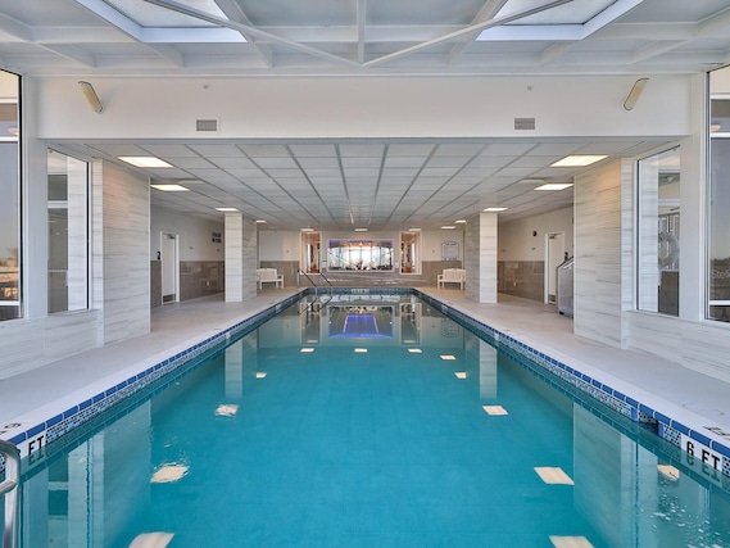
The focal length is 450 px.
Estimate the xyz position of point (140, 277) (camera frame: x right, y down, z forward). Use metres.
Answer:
(-3.23, 0.06, 6.29)

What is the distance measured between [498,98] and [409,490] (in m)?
3.82

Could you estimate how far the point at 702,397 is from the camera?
360 cm

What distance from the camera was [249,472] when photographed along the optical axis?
2.76 meters

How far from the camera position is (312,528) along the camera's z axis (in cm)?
220

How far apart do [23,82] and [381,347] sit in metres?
5.35

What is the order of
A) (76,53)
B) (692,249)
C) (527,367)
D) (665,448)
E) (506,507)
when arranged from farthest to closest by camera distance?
(527,367) > (692,249) > (76,53) > (665,448) > (506,507)

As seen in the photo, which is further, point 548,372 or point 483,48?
point 548,372

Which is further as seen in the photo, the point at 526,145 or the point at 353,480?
the point at 526,145

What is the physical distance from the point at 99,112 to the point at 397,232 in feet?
48.0

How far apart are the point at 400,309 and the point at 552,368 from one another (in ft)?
21.8

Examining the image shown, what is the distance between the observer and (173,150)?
5040mm

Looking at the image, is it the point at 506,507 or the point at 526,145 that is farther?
the point at 526,145

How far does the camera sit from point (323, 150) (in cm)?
517

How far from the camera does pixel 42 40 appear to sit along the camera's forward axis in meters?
3.61

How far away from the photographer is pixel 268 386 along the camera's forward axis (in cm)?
464

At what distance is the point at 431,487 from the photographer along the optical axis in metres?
2.63

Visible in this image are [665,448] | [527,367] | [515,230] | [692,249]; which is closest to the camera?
[665,448]

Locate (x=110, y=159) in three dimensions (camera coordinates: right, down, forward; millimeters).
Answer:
(-3181, -1429, 5469)

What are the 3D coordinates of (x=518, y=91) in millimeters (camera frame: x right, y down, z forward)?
(1571, -1865, 4627)

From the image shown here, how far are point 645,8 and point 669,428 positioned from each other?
309 cm

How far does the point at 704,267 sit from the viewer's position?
14.7ft

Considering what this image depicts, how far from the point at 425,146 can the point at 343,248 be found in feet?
47.8
